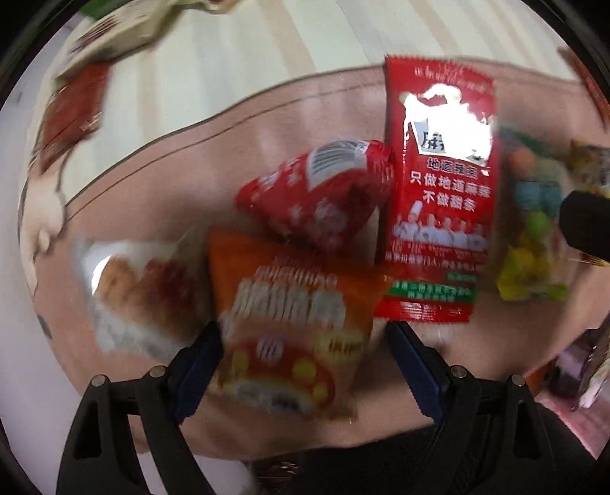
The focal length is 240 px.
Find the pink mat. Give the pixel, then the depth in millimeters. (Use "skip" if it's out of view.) x=171, y=171, 104 millimeters
